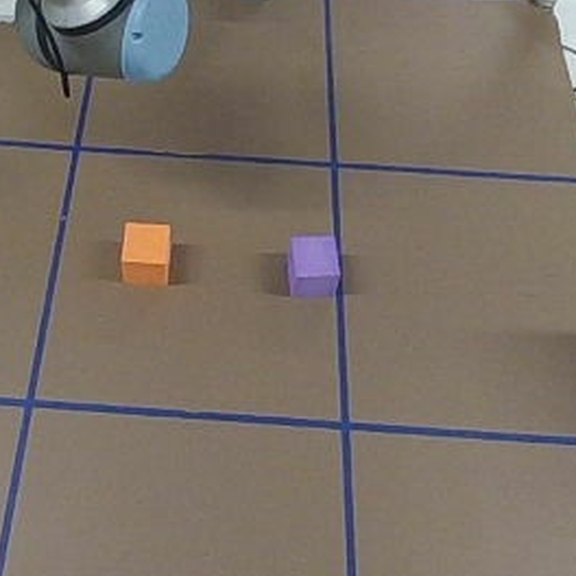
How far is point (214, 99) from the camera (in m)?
1.305
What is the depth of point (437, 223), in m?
1.173
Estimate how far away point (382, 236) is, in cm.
115.9
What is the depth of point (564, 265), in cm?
113.0
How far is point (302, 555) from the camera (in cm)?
91.8
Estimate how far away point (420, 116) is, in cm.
128.8
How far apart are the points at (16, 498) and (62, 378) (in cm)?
15.3
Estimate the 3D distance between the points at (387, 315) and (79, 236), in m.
0.441
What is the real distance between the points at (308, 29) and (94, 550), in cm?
89.2
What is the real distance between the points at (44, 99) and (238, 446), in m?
0.629
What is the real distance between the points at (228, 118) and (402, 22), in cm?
37.9
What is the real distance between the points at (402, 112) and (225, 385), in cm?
54.3
